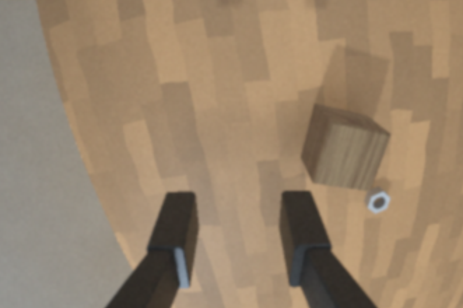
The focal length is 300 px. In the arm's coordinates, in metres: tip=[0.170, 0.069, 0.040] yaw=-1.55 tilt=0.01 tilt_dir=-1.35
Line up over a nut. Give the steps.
Nut: pixel (379, 202)
Going straight down, the gripper lands at: (236, 135)
Gap right in the picture ≈ 0.106 m
Gap up in the picture ≈ -0.049 m
Picture right, in the arm's axes = (cos(yaw), sin(yaw)) = (cos(-1.55), sin(-1.55)) = (0.021, -1.000)
Picture up, in the arm's axes = (-sin(yaw), cos(yaw)) = (1.000, 0.021)
Move = gap right × picture right + gap up × picture up = 0.106 × (0.021, -1.000) + (-0.049) × (1.000, 0.021) = (-0.047, -0.107) m
Goal = tip + move = (0.170, 0.069) + (-0.047, -0.107) = (0.123, -0.038) m
Length of the move = √((-0.047)² + (-0.107)²) = 0.117 m
Lined up before the move (within 0.02 m)? 0.117 ≥ 0.02, so no
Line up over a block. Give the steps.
Block: pixel (343, 149)
Going straight down, the gripper lands at: (236, 135)
Gap right in the picture ≈ 0.055 m
Gap up in the picture ≈ 0.007 m (measured in the arm's xy plane; from this camera angle, the point appears below the landing spot)
Picture right, in the arm's axes = (cos(yaw), sin(yaw)) = (cos(-1.55), sin(-1.55)) = (0.021, -1.000)
Picture up, in the arm's axes = (-sin(yaw), cos(yaw)) = (1.000, 0.021)
Move = gap right × picture right + gap up × picture up = 0.055 × (0.021, -1.000) + 0.007 × (1.000, 0.021) = (0.008, -0.055) m
Goal = tip + move = (0.170, 0.069) + (0.008, -0.055) = (0.178, 0.014) m
Length of the move = √(0.008² + (-0.055)²) = 0.056 m
Lined up before the move (within 0.02 m)? 0.056 ≥ 0.02, so no
